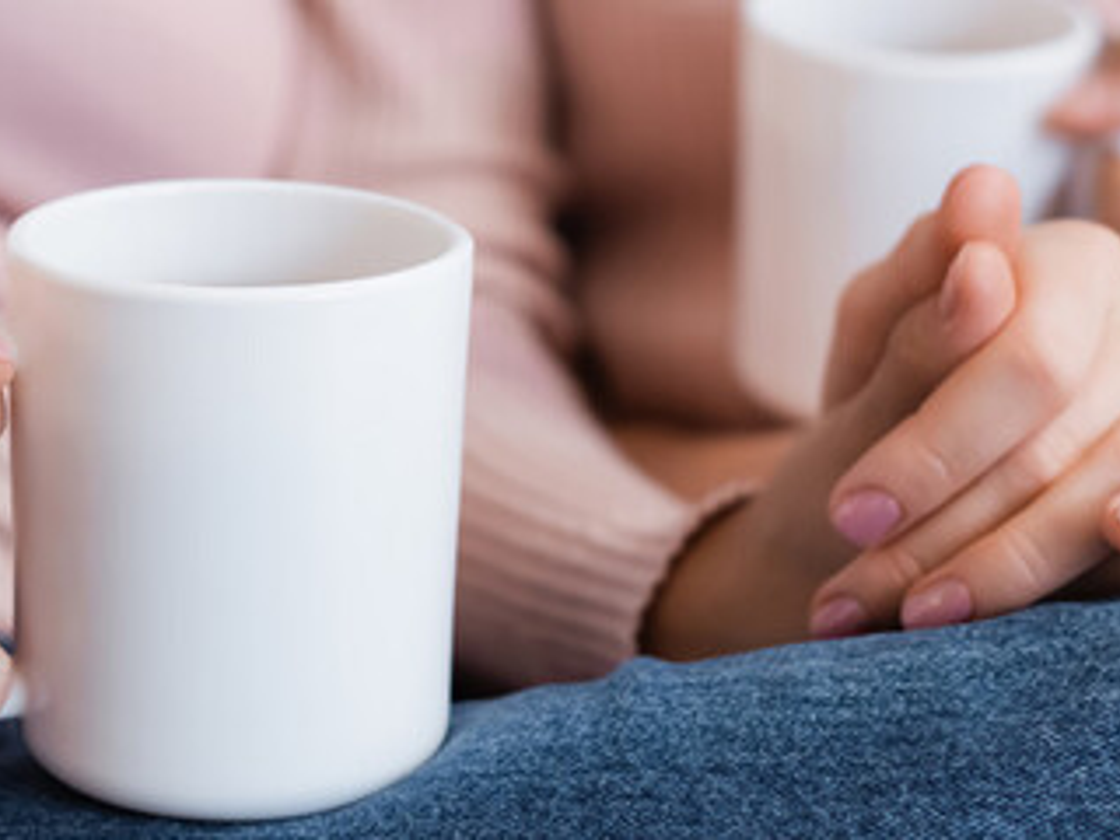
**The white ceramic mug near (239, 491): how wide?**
approx. 6.9 cm

